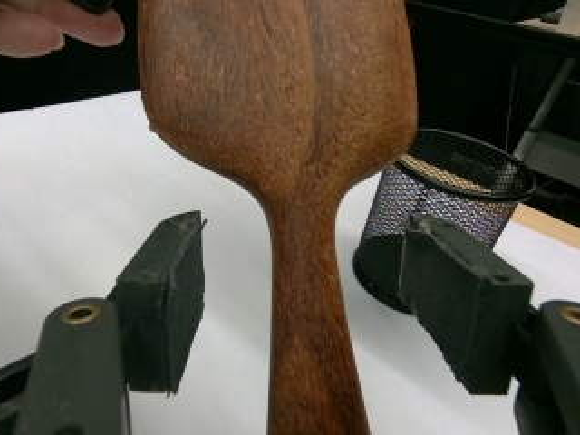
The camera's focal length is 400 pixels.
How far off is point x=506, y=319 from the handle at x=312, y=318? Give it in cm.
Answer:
approx. 4.2cm
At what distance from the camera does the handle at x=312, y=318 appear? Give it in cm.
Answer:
approx. 9.7cm
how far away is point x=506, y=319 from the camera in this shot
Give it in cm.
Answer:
approx. 7.3cm
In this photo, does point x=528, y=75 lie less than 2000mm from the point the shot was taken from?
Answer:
yep
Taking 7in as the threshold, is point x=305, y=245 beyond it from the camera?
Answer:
nope
